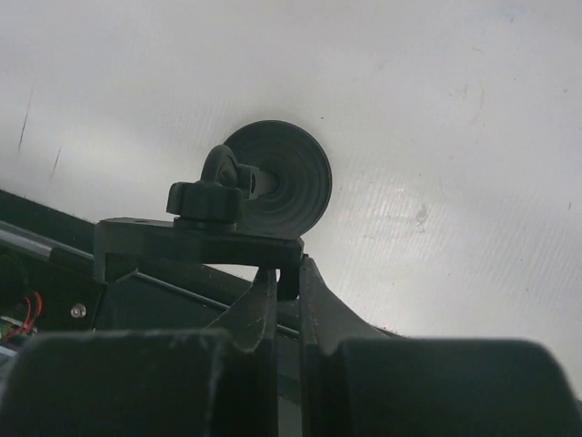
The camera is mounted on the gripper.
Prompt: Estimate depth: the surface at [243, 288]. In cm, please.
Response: approx. 34.6 cm

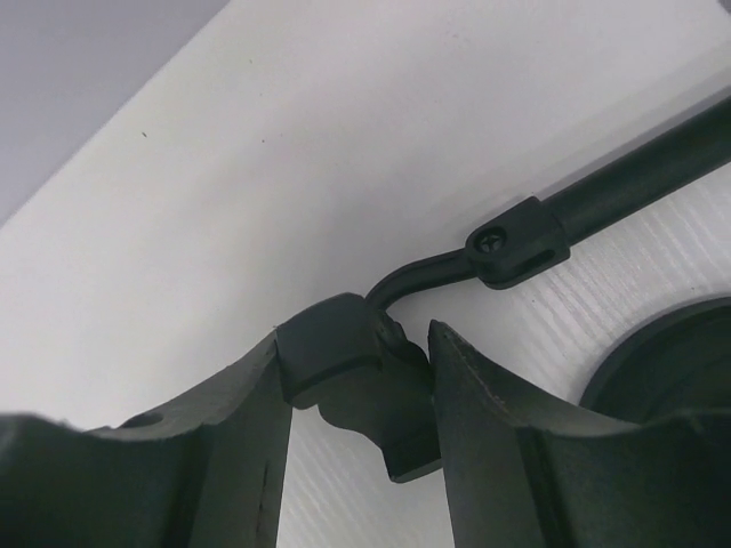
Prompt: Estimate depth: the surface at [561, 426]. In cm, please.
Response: approx. 6.7 cm

